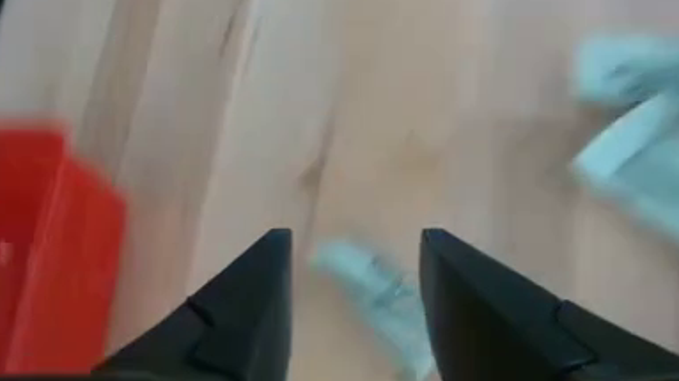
Operator: Find the depth of the point at (452, 305). Answer in centimeters.
Robot: The camera is 9.1 centimetres from the point at (452, 305).
Operator: Find the depth of the point at (224, 89). Answer in centimeters.
Robot: The camera is 23.4 centimetres from the point at (224, 89).
Operator: Find the depth of the point at (461, 2). Answer in centimeters.
Robot: The camera is 21.5 centimetres from the point at (461, 2).
Operator: Find the depth of the point at (552, 126). Answer in centimeters.
Robot: The camera is 19.6 centimetres from the point at (552, 126).
Operator: Find the depth of the point at (4, 96). Answer in centimeters.
Robot: The camera is 26.6 centimetres from the point at (4, 96).
Operator: Find the depth of the point at (261, 364). Answer in centimeters.
Robot: The camera is 7.1 centimetres from the point at (261, 364).
Operator: Let me check the distance from the point at (4, 96) to the point at (261, 364). Answer in centimeters.
Robot: I get 25.5 centimetres.
